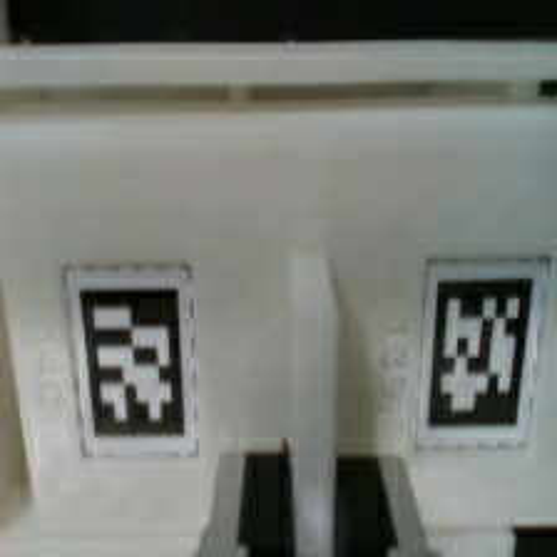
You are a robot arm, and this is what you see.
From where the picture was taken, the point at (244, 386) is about 11.4 centimetres away.
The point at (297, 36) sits 12.8 centimetres from the camera.
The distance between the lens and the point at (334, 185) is 10.5 centimetres.
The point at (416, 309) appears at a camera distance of 11.2 centimetres.
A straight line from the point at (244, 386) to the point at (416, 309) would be 5.1 centimetres long.
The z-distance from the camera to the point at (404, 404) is 11.7 centimetres.
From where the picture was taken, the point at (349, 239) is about 10.7 centimetres away.
